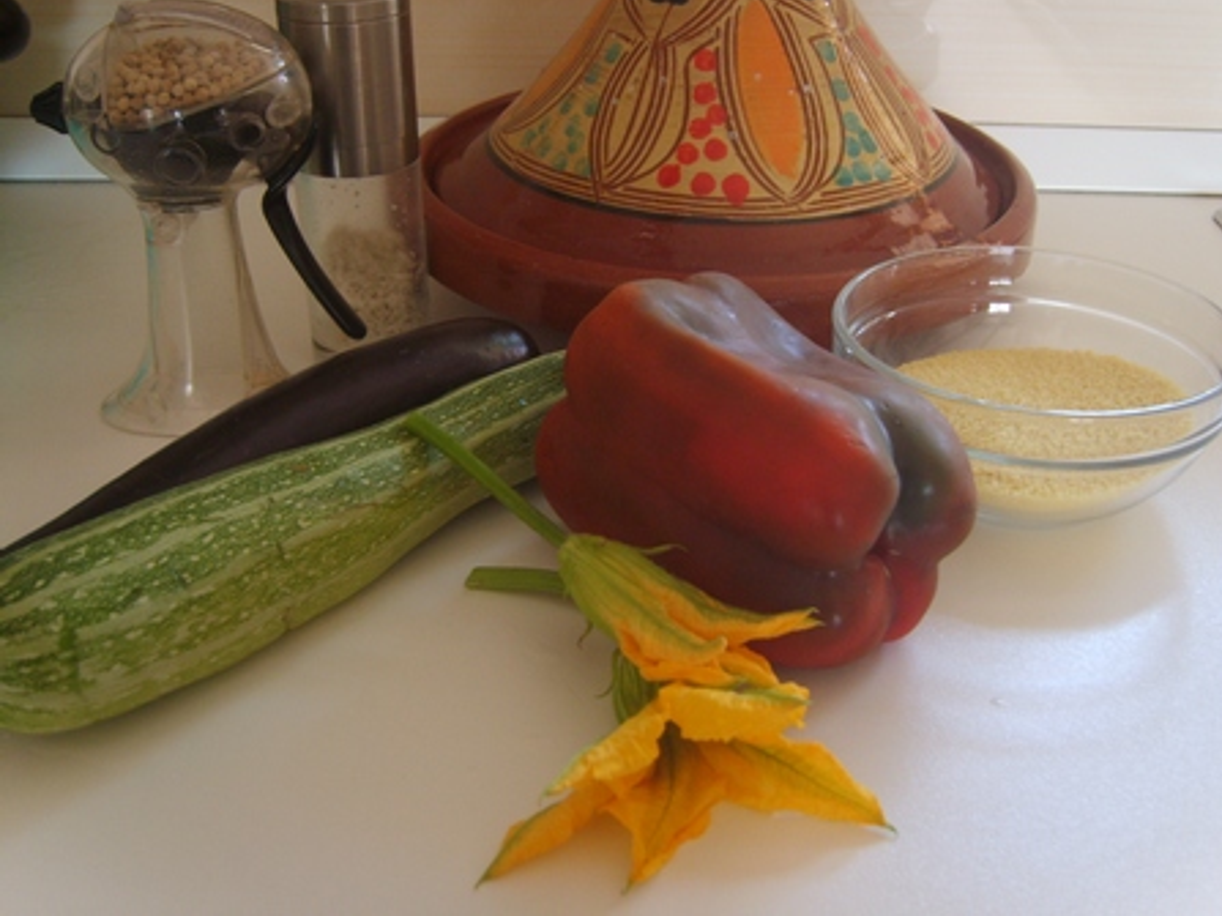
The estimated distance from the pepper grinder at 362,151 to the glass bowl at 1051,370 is 25.7cm.
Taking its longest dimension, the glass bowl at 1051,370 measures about 14.2cm.
